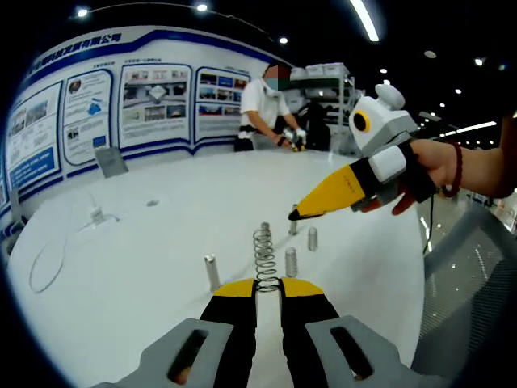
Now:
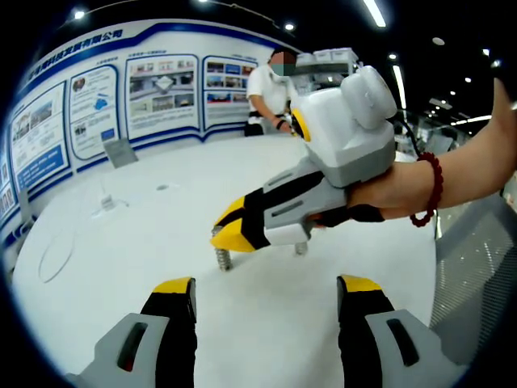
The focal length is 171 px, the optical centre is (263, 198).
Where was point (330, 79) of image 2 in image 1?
[321, 94]
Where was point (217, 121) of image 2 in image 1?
[207, 134]
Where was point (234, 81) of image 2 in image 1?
[226, 94]
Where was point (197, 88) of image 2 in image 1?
[189, 99]
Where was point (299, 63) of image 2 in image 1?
[292, 77]
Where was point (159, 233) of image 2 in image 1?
[151, 252]
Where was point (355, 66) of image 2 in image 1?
[346, 81]
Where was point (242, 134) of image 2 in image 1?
[232, 149]
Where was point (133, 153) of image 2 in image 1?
[123, 163]
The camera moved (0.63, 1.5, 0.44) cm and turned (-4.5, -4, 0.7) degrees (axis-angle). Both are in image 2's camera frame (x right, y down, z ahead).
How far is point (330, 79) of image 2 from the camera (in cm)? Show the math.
Same point in image 1: (321, 94)
Lens distortion: too large to triangulate
Estimated depth ≈ 276.6 cm
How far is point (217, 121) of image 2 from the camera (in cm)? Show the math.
Same point in image 1: (207, 134)
Lens distortion: too large to triangulate
Estimated depth ≈ 221.6 cm
